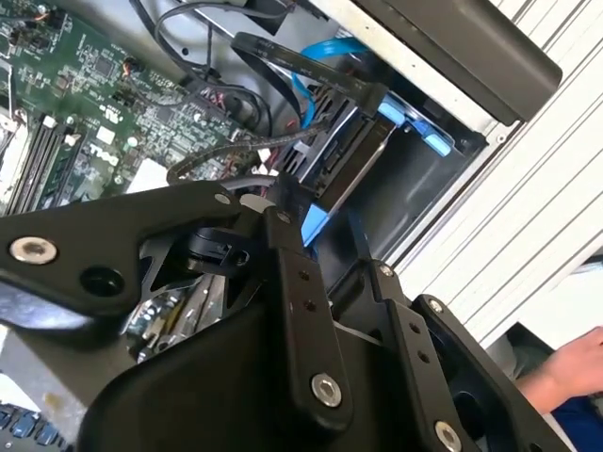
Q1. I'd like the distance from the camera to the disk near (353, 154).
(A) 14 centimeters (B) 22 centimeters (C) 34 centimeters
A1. (B)

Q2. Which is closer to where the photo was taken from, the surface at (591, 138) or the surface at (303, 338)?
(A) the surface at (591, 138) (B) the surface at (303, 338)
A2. (B)

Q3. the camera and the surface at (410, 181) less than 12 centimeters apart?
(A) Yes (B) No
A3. (B)

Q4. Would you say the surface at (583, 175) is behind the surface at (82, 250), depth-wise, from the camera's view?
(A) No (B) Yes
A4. (B)

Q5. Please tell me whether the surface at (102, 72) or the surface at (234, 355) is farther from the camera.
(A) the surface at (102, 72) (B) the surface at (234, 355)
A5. (A)

